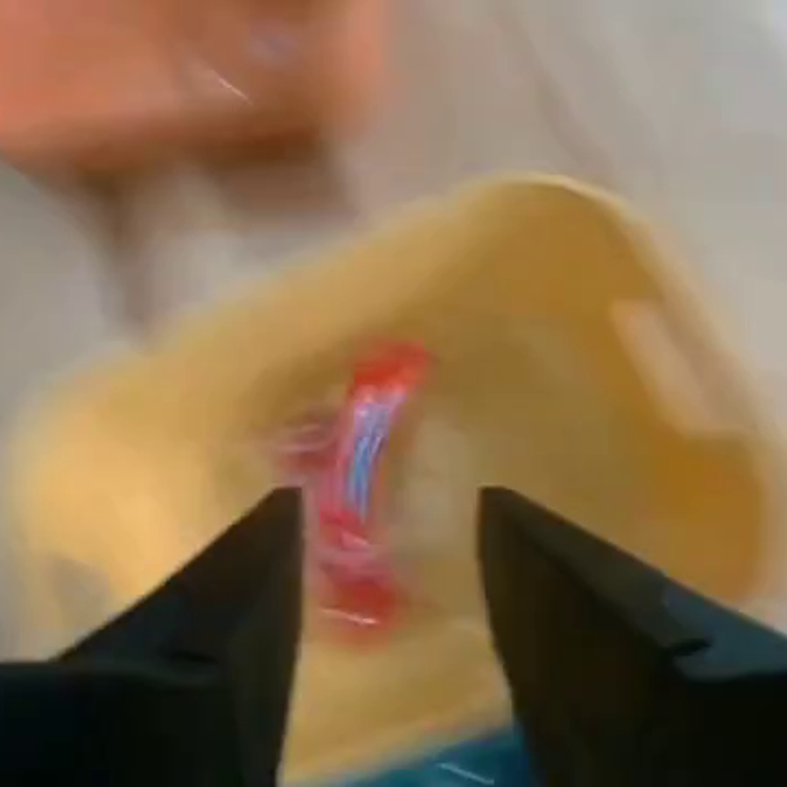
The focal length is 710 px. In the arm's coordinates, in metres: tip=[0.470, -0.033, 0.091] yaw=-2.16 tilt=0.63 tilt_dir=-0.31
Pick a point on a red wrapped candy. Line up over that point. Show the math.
Red wrapped candy: at (361, 473)
Spot straight below the gripper: (431, 539)
Error right in the image ≈ -0.018 m
Error up in the image ≈ 0.018 m
Image right, in the arm's axes = (cos(yaw), sin(yaw)) = (cos(-2.16), sin(-2.16)) = (-0.556, -0.831)
Image up, in the arm's axes = (-sin(yaw), cos(yaw)) = (0.831, -0.556)
Move = error right × image right + error up × image up = -0.018 × (-0.556, -0.831) + 0.018 × (0.831, -0.556) = (0.025, 0.005) m
Goal = tip + move = (0.470, -0.033) + (0.025, 0.005) = (0.495, -0.028) m
Distance to move = √(0.025² + 0.005²) = 0.025 m
Lined up before the move (within 0.02 m)? 0.025 ≥ 0.02, so no
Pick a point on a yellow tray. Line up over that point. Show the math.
Yellow tray: at (604, 243)
Spot straight below the gripper: (431, 539)
Error right in the image ≈ 0.042 m
Error up in the image ≈ 0.062 m
Image right, in the arm's axes = (cos(yaw), sin(yaw)) = (cos(-2.16), sin(-2.16)) = (-0.556, -0.831)
Image up, in the arm's axes = (-sin(yaw), cos(yaw)) = (0.831, -0.556)
Move = error right × image right + error up × image up = 0.042 × (-0.556, -0.831) + 0.062 × (0.831, -0.556) = (0.028, -0.069) m
Goal = tip + move = (0.470, -0.033) + (0.028, -0.069) = (0.498, -0.102) m
Distance to move = √(0.028² + (-0.069)²) = 0.074 m
Lined up before the move (within 0.02 m)? 0.074 ≥ 0.02, so no
